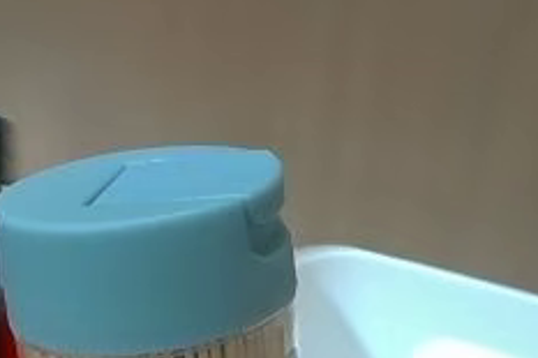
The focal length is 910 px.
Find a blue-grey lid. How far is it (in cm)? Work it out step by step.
Pixel: (146, 250)
Edge pixels: (0, 269), (287, 233)
Span in the image = sqrt((287 - 0)**2 + (269 - 233)**2) = 289 px
True span ~ 4.2 cm
Distance from the camera = focal length * true span / span in the image = 910 * 4.2 / 289 = 13.2 cm
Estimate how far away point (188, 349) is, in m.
0.124
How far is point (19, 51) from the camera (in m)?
0.538
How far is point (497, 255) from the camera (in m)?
0.473
